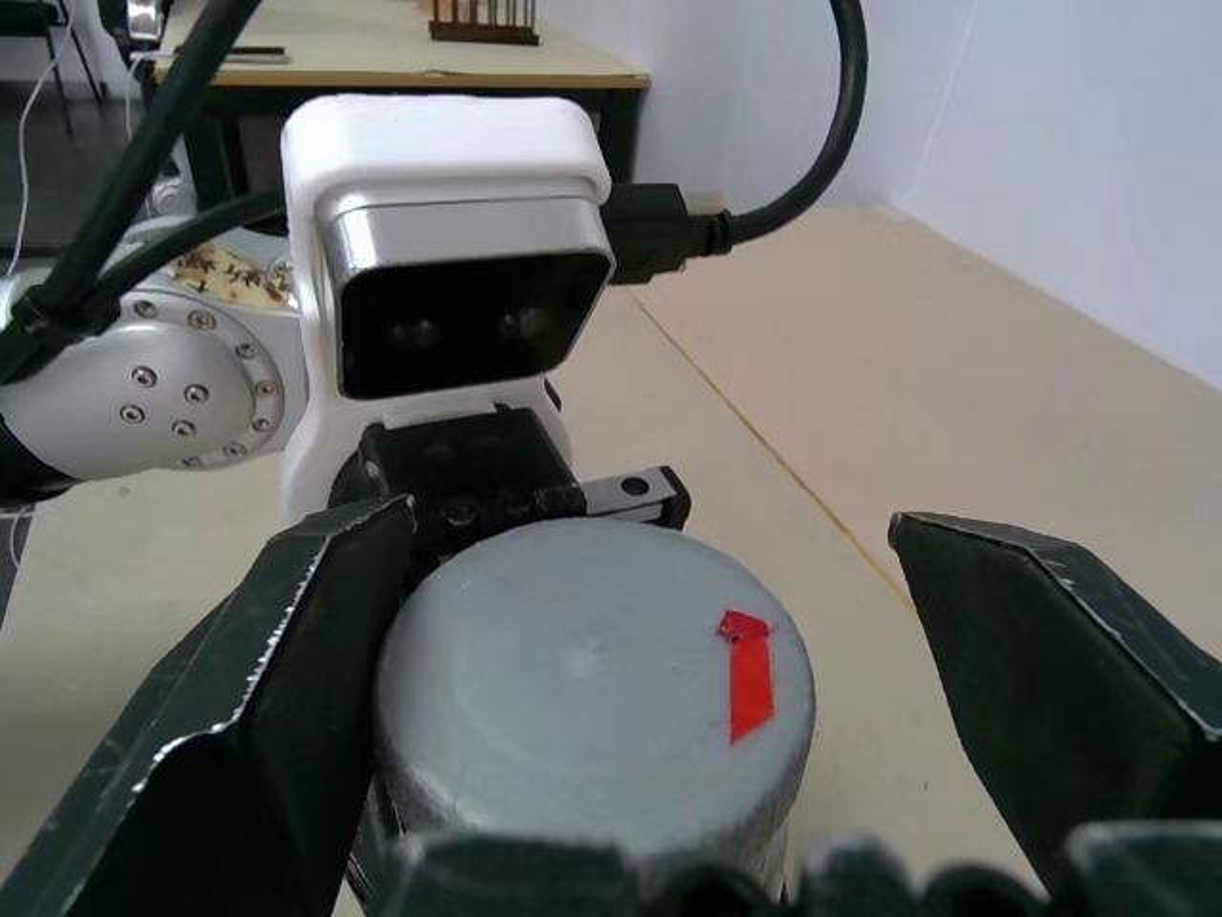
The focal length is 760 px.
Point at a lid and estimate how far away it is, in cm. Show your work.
Location: (583, 690)
Edges: (383, 654), (813, 724)
Apparent span = √((813 − 383)² + (724 − 654)²) = 436 px
Actual span ≈ 4.5 cm
Depth = focal length × actual span ÷ apparent span = 760 × 4.5 ÷ 436 = 7.8 cm
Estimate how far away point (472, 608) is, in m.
0.090
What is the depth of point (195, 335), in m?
0.183
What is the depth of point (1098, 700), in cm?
6.4
